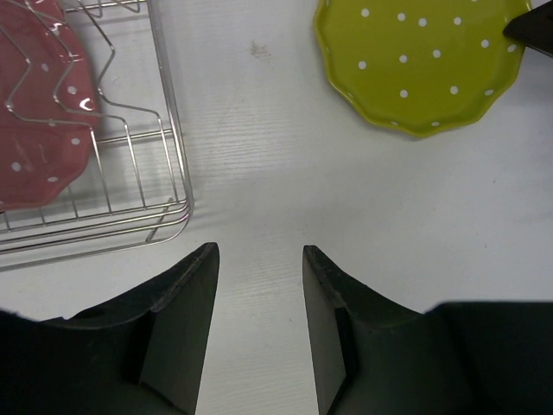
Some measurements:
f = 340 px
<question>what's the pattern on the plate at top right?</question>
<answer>white polka dots</answer>
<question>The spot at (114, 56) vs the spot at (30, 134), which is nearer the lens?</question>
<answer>the spot at (30, 134)</answer>
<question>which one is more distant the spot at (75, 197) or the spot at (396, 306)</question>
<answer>the spot at (75, 197)</answer>
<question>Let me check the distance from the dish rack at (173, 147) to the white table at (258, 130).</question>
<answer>8.2 centimetres</answer>
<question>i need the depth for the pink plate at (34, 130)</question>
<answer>24.9 centimetres</answer>
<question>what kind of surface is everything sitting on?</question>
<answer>a white tabletop</answer>
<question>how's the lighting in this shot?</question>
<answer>It's fairly dim, with the lower part of the image in shadow.</answer>
